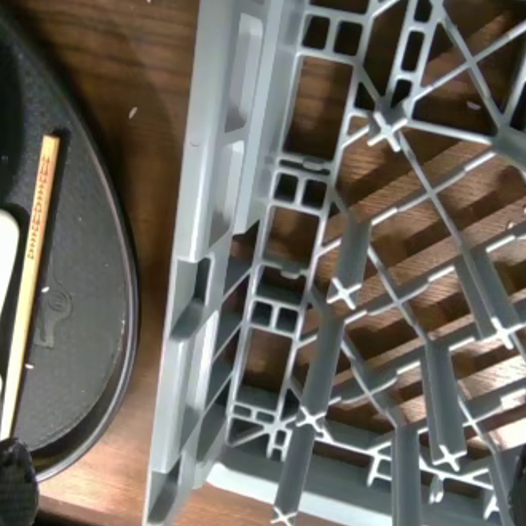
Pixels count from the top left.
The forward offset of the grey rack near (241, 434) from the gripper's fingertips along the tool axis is 17.1 cm.
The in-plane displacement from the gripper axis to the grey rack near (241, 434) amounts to 2.1 cm left and 14.2 cm down.
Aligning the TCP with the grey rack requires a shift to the left.
